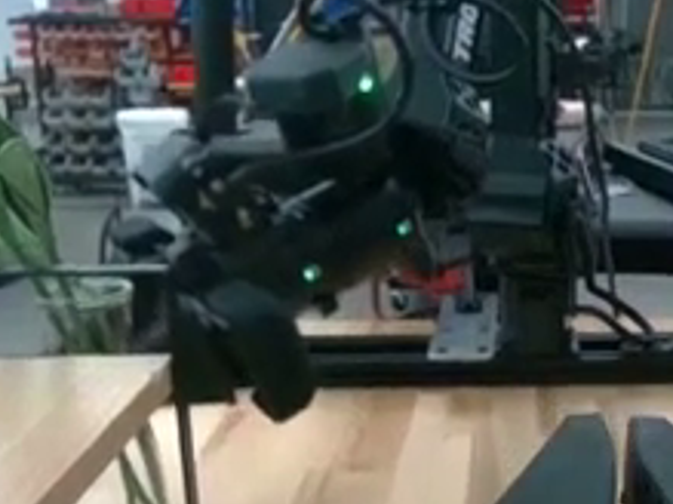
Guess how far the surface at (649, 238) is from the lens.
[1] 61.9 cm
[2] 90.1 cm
2
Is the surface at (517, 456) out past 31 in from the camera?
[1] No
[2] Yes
1
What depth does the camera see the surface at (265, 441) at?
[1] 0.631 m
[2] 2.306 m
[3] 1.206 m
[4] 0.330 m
1
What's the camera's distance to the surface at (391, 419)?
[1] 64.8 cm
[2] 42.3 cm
1
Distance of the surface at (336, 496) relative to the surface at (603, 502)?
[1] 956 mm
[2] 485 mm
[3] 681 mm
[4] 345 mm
2
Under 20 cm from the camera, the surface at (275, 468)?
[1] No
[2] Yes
1
